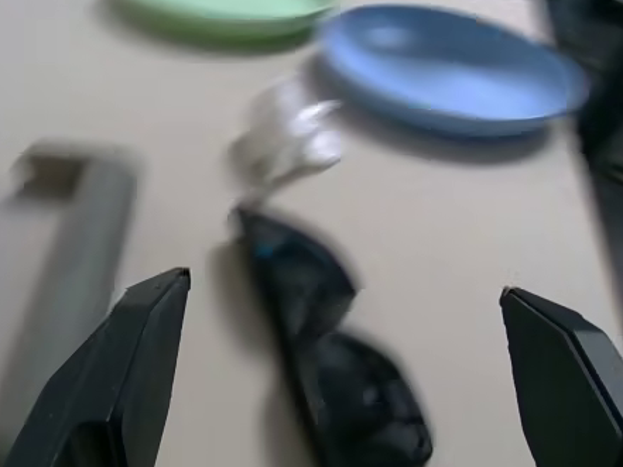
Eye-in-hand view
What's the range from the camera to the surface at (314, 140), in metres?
0.354
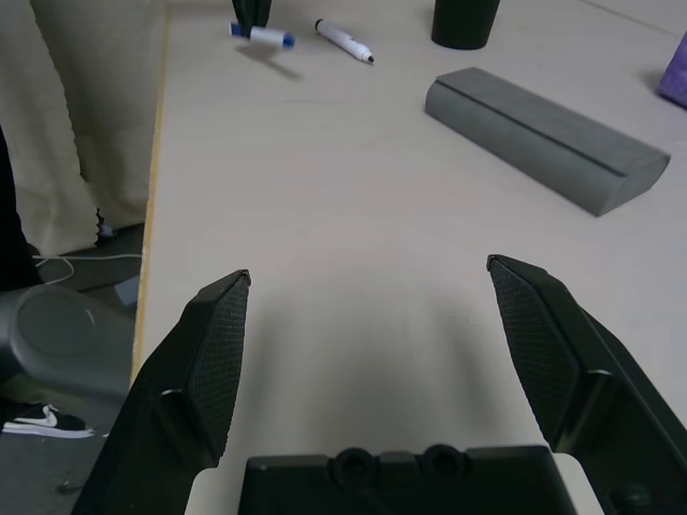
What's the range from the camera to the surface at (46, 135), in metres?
1.039
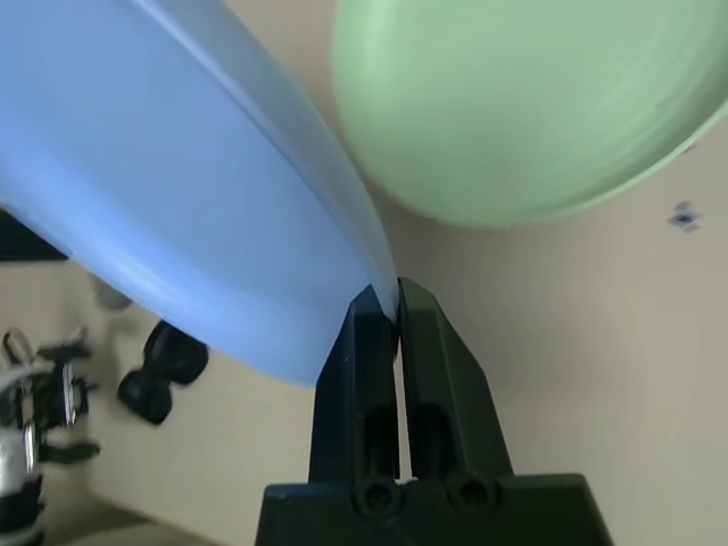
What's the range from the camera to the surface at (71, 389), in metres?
0.394
